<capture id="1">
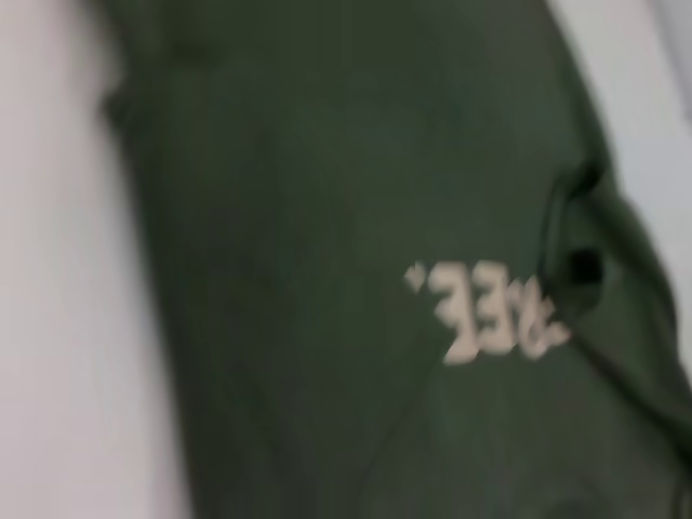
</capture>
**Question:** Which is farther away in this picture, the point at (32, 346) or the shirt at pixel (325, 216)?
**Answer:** shirt at pixel (325, 216)

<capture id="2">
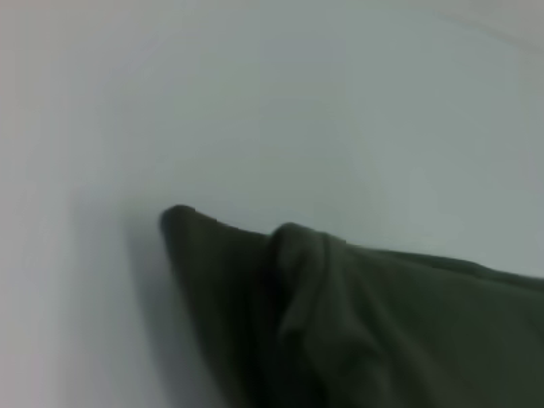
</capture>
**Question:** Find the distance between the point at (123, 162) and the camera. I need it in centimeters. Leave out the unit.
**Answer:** 25.5

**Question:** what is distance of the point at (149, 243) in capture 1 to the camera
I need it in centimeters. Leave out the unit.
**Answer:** 25.6

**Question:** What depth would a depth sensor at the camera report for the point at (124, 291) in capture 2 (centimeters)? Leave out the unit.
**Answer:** 23.1

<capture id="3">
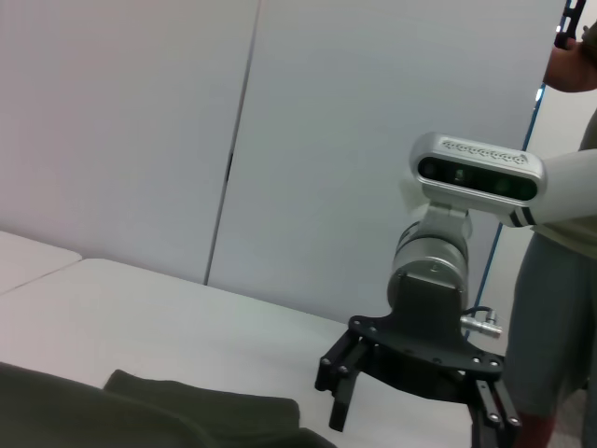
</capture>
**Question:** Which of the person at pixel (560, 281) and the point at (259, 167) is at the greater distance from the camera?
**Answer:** person at pixel (560, 281)

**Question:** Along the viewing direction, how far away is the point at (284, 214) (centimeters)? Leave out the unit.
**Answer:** 82.4

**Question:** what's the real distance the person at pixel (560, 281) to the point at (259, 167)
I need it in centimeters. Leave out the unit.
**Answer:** 61.9

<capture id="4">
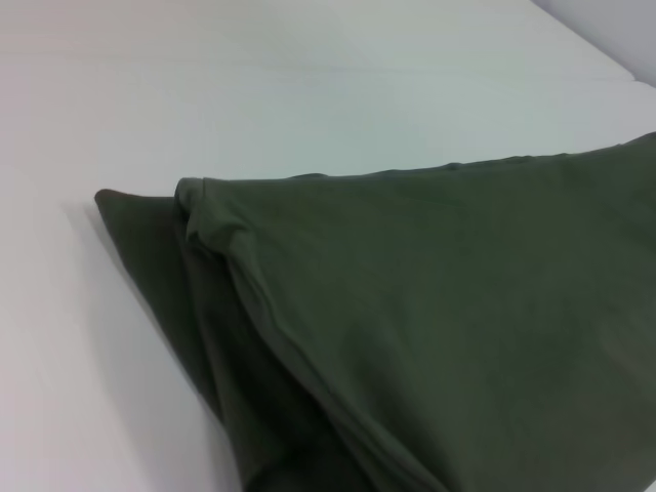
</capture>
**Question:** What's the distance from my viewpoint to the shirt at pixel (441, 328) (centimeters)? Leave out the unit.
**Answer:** 30.7

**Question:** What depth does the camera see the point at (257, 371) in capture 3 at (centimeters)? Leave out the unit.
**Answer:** 61.3

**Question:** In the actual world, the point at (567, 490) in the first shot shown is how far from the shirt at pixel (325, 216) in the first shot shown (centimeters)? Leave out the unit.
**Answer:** 22.3

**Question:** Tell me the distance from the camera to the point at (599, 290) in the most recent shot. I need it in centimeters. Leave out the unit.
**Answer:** 38.4

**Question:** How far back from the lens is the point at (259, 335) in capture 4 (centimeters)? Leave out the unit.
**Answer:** 26.5

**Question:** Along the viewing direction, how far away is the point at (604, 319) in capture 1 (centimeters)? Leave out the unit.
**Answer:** 47.0

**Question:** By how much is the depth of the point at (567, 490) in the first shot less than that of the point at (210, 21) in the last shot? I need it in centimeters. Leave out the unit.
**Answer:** 11.0

